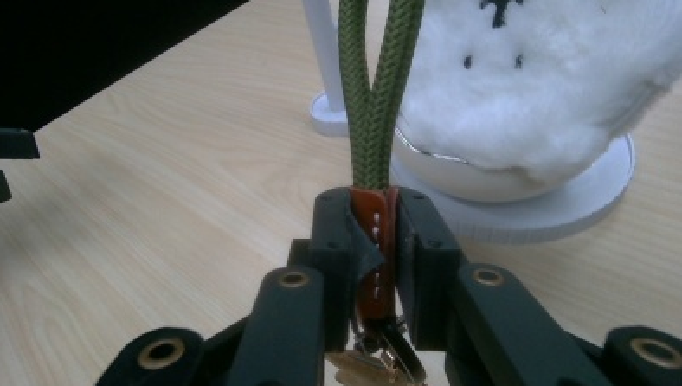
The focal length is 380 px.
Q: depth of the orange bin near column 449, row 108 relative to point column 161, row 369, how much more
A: There isn't an orange bin in this view.
